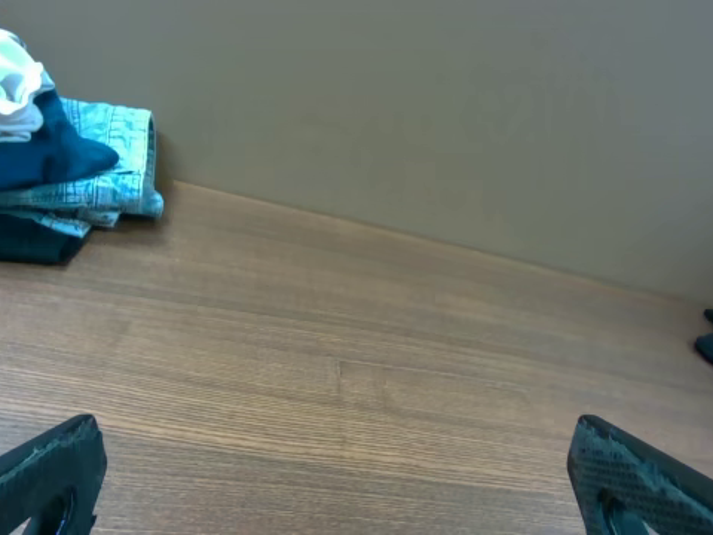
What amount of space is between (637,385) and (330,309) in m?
0.327

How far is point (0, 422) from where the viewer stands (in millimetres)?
260

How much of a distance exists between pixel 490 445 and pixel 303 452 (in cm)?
14.6

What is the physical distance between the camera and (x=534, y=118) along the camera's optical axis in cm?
58.5

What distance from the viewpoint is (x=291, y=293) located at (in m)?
0.456

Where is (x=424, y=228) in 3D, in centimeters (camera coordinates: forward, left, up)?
(65.7, -9.1, 5.3)

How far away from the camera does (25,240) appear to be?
1.248ft

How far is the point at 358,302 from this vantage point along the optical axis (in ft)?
1.568

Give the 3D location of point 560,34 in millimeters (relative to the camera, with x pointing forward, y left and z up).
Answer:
(536, -225, 257)

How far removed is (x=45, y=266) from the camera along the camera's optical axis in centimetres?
38.2

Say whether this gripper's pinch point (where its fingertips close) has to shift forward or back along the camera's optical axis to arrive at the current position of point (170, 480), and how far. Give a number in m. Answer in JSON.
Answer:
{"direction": "forward", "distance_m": 0.167}

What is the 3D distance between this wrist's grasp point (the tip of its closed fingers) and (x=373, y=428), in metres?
0.258

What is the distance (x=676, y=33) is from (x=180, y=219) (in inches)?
23.04

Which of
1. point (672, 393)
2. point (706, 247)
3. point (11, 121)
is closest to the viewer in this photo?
point (11, 121)

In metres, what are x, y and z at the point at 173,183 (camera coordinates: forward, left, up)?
(0.582, 0.225, 0.103)

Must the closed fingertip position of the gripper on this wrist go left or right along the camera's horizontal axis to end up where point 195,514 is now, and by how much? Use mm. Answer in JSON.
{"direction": "left", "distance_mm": 81}

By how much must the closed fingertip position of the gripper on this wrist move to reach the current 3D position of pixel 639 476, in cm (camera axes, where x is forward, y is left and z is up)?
(-2.0, -4.8, 0.2)

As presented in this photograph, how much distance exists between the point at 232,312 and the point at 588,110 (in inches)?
18.91

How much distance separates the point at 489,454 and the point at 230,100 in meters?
0.451

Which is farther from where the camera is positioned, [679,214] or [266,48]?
[679,214]

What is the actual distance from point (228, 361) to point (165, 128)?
33.7 cm

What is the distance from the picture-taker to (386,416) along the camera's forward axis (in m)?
0.354

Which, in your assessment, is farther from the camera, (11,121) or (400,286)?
(400,286)

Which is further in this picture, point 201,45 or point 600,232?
point 600,232

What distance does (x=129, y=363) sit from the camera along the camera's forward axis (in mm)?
324

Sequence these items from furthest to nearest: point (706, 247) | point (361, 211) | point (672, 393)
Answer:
point (706, 247) > point (361, 211) > point (672, 393)

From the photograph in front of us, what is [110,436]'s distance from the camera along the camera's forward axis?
27.4 centimetres
